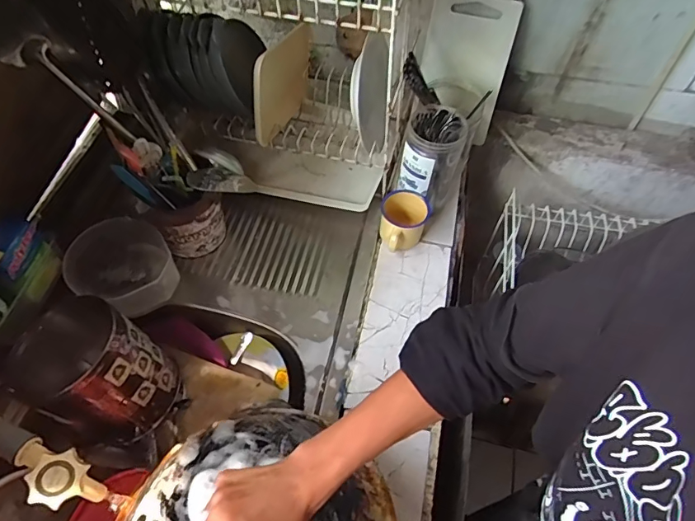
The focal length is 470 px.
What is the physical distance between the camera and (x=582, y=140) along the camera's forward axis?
0.92 m

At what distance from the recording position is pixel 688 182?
0.89 metres

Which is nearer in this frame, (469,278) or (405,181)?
(405,181)

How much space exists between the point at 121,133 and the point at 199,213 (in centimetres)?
15.4

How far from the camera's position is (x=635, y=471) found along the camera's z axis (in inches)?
11.22

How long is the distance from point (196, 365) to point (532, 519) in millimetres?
495

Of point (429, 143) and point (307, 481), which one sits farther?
point (429, 143)

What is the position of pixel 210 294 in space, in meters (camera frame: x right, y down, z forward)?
(-0.216, 0.054, 0.735)

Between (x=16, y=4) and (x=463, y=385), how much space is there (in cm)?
70.8

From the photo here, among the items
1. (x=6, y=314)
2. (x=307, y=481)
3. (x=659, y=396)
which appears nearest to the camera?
(x=659, y=396)

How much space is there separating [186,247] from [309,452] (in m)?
0.44

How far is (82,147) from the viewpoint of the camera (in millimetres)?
854

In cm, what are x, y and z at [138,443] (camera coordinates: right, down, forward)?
(-29.9, 26.2, 66.3)

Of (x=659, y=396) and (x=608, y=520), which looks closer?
(x=659, y=396)

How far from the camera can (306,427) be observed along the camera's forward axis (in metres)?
0.54

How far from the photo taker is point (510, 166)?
0.96 m

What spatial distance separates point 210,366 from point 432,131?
48.2 cm

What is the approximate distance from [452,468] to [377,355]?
17.9 centimetres

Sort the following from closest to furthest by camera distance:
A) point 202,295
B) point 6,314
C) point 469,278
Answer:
point 6,314, point 202,295, point 469,278

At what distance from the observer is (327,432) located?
1.351ft

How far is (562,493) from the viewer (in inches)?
13.01

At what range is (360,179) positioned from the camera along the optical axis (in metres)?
0.84

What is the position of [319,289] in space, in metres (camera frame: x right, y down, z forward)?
(-0.045, 0.047, 0.744)
